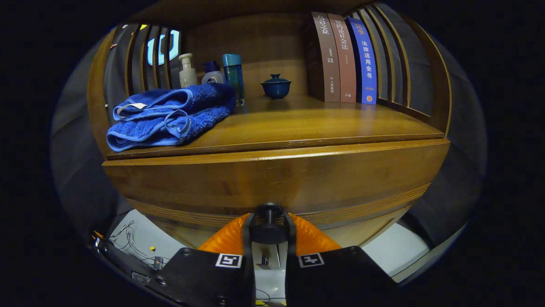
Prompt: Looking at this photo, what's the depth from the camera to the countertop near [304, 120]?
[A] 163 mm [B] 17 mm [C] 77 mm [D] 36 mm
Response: [A] 163 mm

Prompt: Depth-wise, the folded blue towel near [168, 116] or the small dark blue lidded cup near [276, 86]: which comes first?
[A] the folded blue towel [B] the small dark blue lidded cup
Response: [A] the folded blue towel

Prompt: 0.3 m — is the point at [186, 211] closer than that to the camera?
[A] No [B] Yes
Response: [B] Yes

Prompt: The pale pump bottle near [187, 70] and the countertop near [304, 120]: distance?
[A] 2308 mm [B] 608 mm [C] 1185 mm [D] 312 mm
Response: [D] 312 mm

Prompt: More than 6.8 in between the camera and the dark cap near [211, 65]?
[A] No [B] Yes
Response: [B] Yes

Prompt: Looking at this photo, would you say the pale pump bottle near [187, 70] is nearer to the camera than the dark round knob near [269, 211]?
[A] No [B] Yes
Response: [A] No

